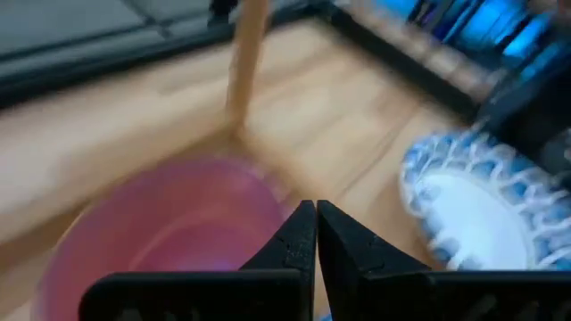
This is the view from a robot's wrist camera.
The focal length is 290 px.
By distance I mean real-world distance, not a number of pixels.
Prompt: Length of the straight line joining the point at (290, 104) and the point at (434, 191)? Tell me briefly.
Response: That's roughly 18.4 centimeters.

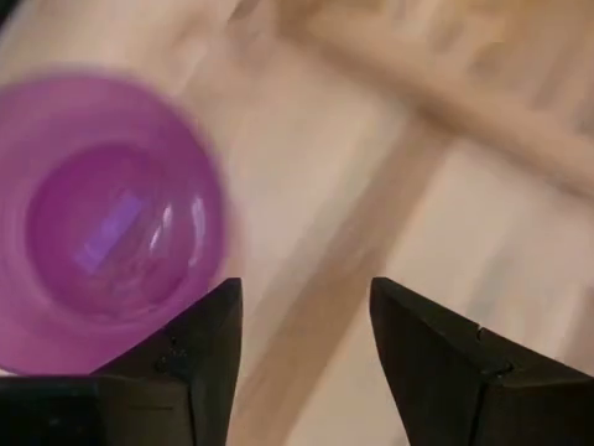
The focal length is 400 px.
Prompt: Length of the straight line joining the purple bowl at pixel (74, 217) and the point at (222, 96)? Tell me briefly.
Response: That's roughly 9.2 centimeters.

